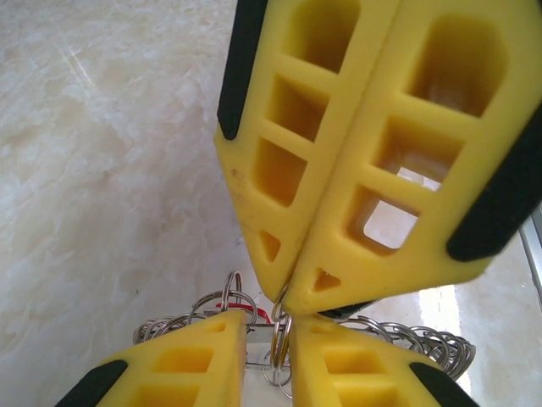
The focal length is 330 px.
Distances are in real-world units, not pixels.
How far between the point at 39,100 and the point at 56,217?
186 millimetres

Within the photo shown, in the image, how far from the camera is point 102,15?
49.2cm

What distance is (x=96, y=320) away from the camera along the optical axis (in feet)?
0.81

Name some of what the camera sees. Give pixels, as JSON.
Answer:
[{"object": "keyring", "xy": [428, 343]}]

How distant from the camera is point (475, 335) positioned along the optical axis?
218 millimetres

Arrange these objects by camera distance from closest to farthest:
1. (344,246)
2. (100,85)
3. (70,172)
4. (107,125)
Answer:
(344,246)
(70,172)
(107,125)
(100,85)

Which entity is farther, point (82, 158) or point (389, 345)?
point (82, 158)

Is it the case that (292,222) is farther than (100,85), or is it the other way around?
(100,85)

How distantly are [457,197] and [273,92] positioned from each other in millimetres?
33

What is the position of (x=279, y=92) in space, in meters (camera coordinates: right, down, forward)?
(0.002, -0.020, 0.058)

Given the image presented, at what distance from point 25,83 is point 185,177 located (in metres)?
0.28

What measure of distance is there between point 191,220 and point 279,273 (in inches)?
9.00

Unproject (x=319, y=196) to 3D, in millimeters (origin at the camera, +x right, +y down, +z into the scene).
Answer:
(9, -2, 57)

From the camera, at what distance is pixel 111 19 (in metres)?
0.48

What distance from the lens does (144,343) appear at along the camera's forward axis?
0.07m

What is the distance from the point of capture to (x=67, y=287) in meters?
0.26

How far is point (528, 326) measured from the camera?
0.22m

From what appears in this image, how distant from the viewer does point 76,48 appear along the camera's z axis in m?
0.45
